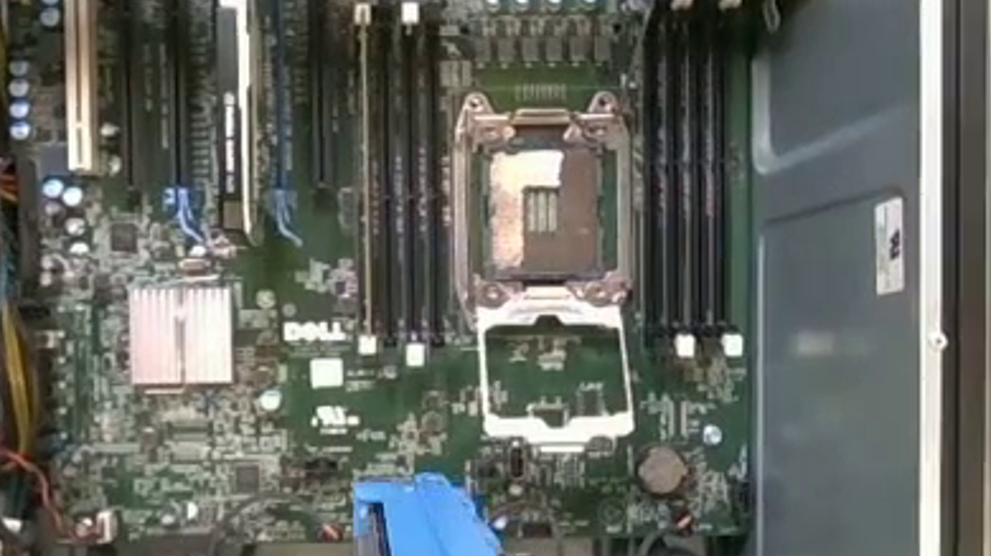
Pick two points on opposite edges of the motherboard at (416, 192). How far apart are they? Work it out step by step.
Actual size ≈ 31.2 cm
Endpoints: (33, 200), (744, 186)
Apparent size = √((744 - 33)² + (200 - 186)²) = 711 px
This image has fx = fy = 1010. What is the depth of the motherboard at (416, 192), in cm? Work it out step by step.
Distance = focal length · actual size / apparent size = 1010 · 31.2 / 711 = 44.3 cm
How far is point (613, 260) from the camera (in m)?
0.44
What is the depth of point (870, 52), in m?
0.34
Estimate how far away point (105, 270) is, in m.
0.44
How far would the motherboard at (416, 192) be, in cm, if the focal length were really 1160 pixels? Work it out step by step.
Distance = focal length · actual size / apparent size = 1160 · 31.2 / 711 = 50.9 cm
